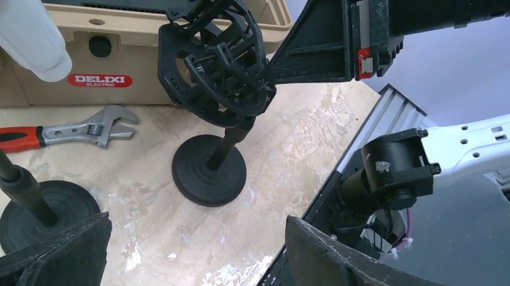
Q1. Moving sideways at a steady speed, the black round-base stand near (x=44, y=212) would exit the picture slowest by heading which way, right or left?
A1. Right

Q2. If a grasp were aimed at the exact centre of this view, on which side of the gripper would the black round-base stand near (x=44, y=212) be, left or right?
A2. Left

